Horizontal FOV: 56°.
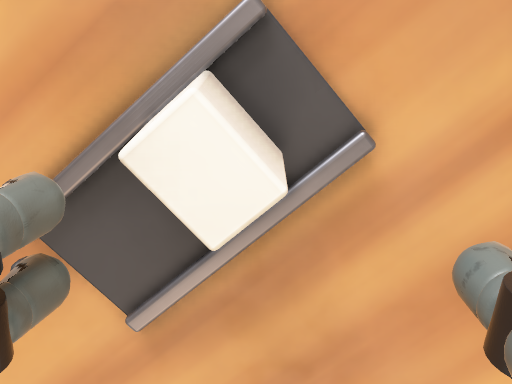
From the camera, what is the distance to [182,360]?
0.684ft

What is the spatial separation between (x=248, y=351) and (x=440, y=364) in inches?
3.27

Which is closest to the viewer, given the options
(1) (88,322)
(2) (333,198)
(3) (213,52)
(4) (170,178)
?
(4) (170,178)

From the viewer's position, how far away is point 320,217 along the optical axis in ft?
0.60

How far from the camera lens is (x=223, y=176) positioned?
5.27 inches

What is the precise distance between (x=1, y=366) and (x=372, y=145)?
0.12m

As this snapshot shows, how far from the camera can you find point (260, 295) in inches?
7.73

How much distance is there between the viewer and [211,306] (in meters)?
0.20

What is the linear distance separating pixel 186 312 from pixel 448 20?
14.6cm

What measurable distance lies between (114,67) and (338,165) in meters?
0.08

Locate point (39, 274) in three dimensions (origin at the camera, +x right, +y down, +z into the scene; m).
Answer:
(-0.054, 0.021, 0.121)

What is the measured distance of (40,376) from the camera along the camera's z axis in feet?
0.70

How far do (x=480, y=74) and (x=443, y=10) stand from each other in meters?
0.03

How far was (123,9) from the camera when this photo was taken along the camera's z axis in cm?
15.8

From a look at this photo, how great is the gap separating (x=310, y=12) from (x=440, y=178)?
0.250 feet

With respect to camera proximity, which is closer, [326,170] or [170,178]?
[170,178]

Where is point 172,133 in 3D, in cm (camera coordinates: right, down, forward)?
(-2.2, -1.6, 13.0)

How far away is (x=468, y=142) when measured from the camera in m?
0.17

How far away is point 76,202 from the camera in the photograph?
0.18 metres

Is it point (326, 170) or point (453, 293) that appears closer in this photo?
point (326, 170)

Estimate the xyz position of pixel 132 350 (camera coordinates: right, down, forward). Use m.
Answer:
(-0.053, 0.068, 0.207)

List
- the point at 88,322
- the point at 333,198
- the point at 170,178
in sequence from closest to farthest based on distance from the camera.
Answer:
the point at 170,178 < the point at 333,198 < the point at 88,322

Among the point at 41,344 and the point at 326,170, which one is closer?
the point at 326,170
